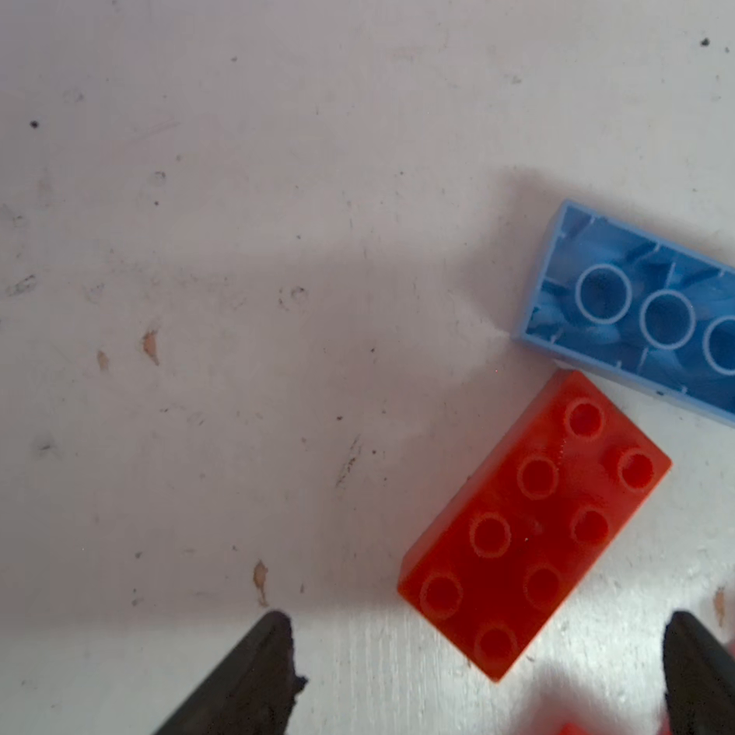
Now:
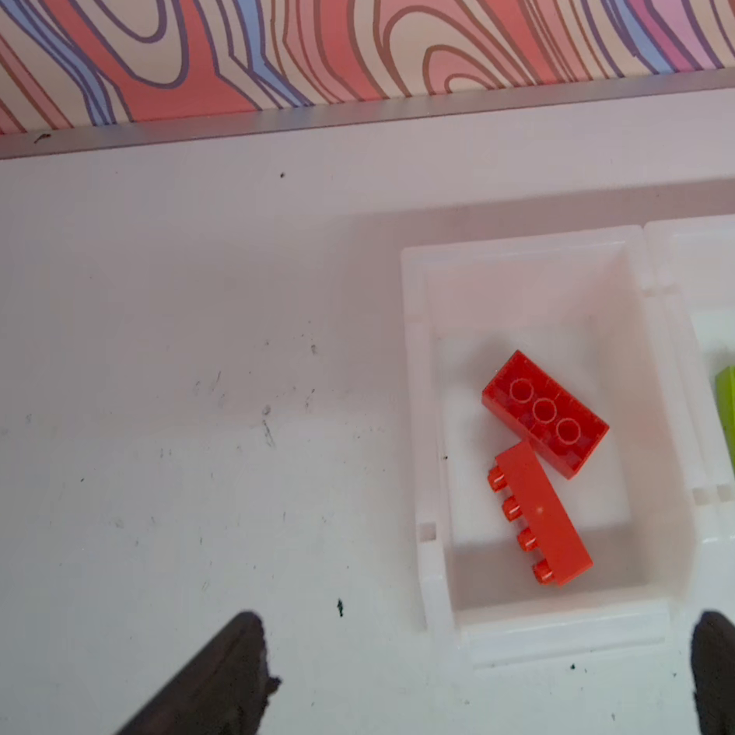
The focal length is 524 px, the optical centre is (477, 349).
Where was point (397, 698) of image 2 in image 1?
[389, 63]
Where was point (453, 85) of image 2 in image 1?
out of view
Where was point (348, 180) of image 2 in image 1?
out of view
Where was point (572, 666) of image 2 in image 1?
[704, 41]
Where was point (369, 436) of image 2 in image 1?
out of view
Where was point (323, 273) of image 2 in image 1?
out of view
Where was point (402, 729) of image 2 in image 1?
[399, 113]
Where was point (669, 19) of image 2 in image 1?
out of view
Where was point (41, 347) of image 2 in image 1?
out of view
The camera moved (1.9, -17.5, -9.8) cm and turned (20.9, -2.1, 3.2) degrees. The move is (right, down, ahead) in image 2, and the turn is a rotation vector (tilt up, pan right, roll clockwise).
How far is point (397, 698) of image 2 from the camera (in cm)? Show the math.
In image 1: (389, 63)
Lens distortion: small, but non-square pixels can throw off triangulation
Depth by eye ≈ 25.5 cm
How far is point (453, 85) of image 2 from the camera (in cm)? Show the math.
In image 1: out of view, so can't triangulate
Depth by eye ≈ 41.6 cm
